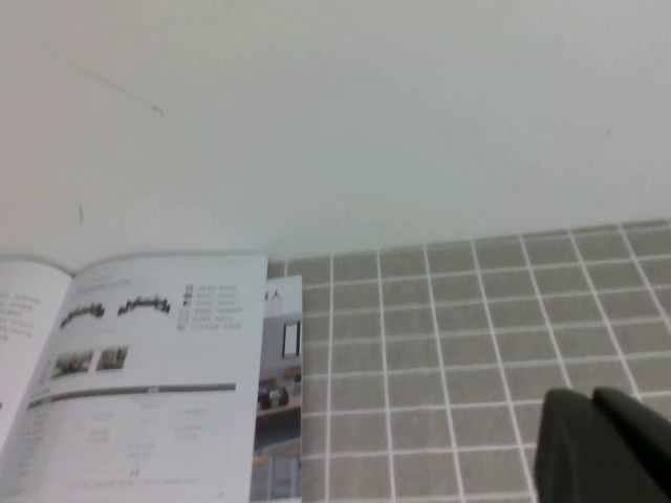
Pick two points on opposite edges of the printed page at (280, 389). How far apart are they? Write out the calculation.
Actual size: about 3.7 cm
Opposite edges: (258, 389), (301, 389)
Size in the image = 301 - 258 = 43 px
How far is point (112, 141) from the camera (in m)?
0.561
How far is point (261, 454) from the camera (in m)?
0.493
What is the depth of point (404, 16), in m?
0.479
